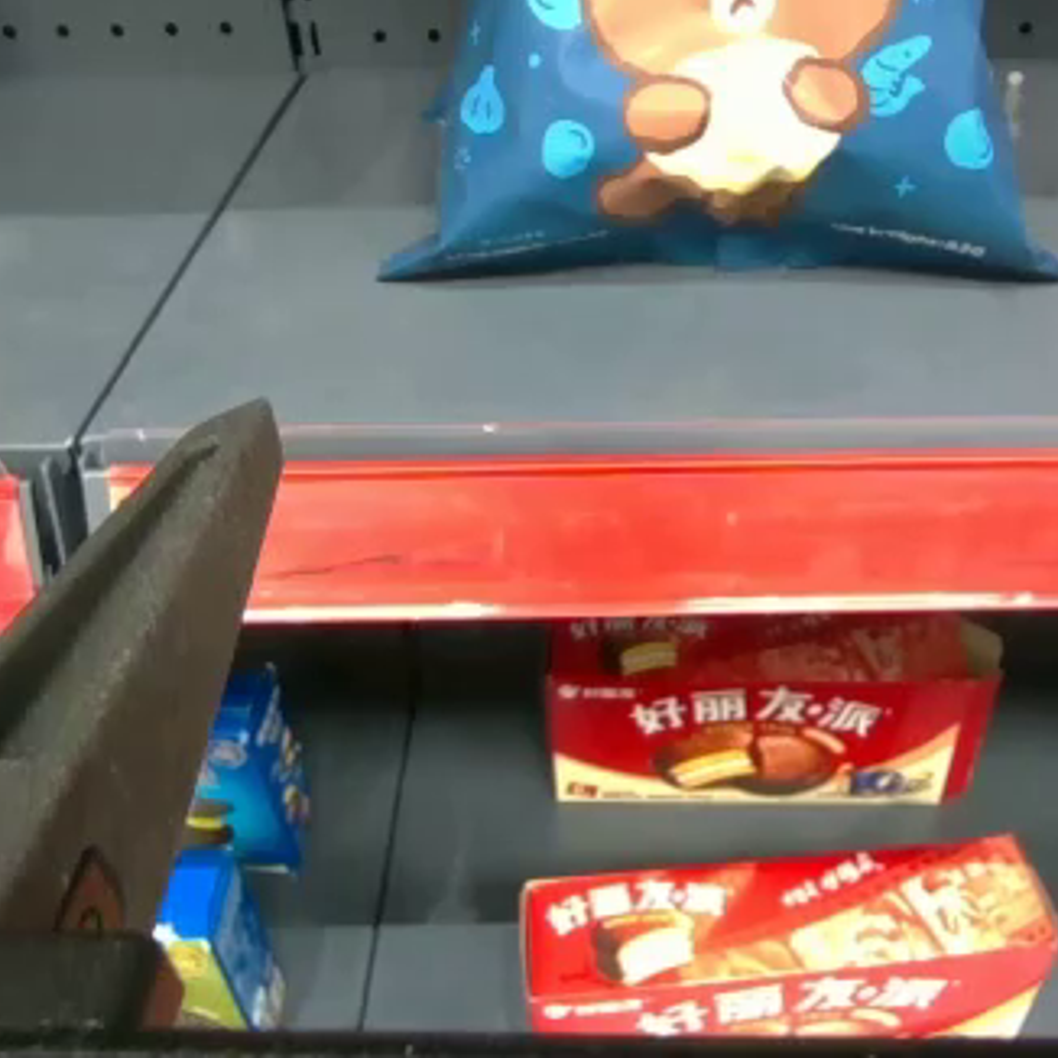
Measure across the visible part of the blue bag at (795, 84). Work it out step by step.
Actual size ~ 16.2 cm
Endpoints: (449, 84), (994, 84)
Size in the image = 994 - 449 = 545 px
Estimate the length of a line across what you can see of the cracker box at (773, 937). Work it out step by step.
Actual size ~ 25.3 cm
Endpoints: (524, 937), (1056, 937)
Size in the image = 1056 - 524 = 532 px
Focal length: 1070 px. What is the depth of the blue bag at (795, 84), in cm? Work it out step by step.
Distance from the camera = focal length * actual size / size in the image = 1070 * 16.2 / 545 = 31.8 cm
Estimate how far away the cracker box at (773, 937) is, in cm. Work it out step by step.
Distance from the camera = focal length * actual size / size in the image = 1070 * 25.3 / 532 = 50.9 cm
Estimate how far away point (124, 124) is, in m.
0.45
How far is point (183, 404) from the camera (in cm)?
28.2
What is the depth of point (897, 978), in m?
0.49
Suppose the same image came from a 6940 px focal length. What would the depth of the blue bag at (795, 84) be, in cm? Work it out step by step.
Distance from the camera = focal length * actual size / size in the image = 6940 * 16.2 / 545 = 206.3 cm
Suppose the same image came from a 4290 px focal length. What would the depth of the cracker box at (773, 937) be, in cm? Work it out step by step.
Distance from the camera = focal length * actual size / size in the image = 4290 * 25.3 / 532 = 204.0 cm
